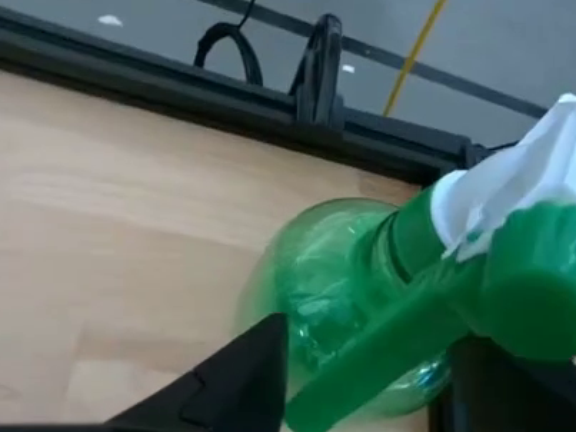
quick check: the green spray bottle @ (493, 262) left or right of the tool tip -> Right
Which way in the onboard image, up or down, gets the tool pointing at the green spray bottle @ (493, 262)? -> Up
